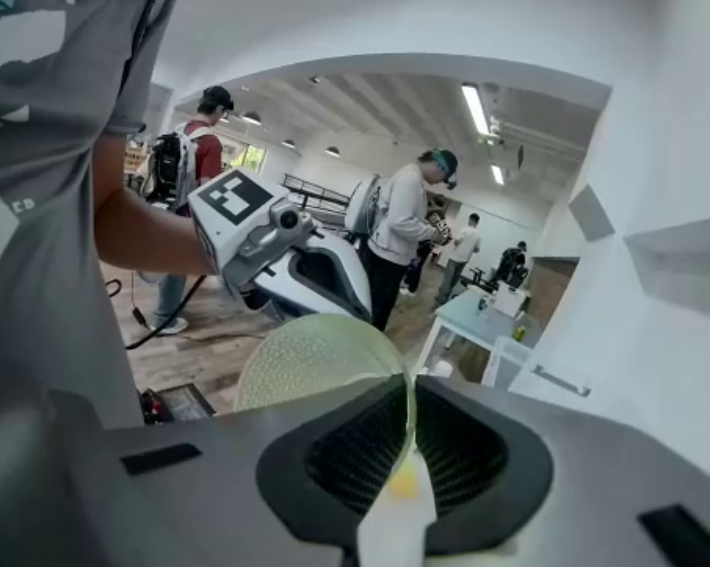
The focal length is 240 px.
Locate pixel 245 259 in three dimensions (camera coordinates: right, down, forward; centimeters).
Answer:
(-9.5, -2.0, 20.3)

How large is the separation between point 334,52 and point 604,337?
224.3 cm

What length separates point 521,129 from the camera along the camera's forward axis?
80.38 inches

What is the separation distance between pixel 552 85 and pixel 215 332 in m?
2.624

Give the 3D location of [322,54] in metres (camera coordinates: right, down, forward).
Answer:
(-0.345, -1.689, 1.360)

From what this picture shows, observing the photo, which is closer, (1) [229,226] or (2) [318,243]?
(1) [229,226]

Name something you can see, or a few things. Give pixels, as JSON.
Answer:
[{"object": "cup", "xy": [304, 354]}]

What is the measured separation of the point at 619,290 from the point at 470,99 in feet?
9.000

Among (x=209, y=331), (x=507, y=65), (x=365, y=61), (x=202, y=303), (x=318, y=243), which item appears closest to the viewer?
(x=318, y=243)

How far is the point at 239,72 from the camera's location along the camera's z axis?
2.258m

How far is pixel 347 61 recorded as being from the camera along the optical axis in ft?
4.248

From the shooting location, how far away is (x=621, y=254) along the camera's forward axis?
464 mm

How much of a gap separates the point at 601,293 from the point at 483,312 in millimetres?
1165

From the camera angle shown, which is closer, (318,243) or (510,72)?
(318,243)

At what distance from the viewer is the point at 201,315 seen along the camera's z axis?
189.2 cm

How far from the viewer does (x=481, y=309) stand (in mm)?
1697

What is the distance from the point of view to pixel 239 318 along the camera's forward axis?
2.040m

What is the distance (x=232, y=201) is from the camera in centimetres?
20.1
